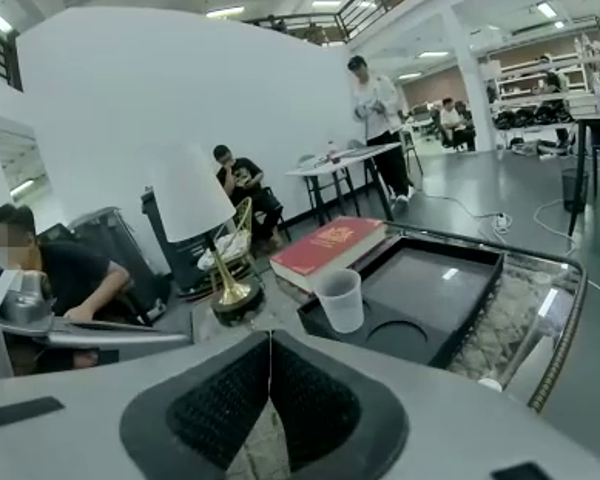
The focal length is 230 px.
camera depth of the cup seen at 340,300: 32 cm
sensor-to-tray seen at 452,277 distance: 39 cm
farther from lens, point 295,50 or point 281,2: point 281,2
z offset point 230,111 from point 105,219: 79 cm
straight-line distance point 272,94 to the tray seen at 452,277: 288 cm
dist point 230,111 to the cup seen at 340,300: 265 cm
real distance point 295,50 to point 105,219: 307 cm
